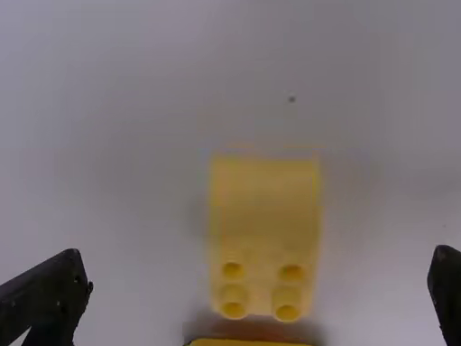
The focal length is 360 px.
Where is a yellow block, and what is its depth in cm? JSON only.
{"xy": [265, 201], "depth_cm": 9.6}
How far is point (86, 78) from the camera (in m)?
0.099
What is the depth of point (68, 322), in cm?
8.7
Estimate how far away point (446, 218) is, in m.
0.114
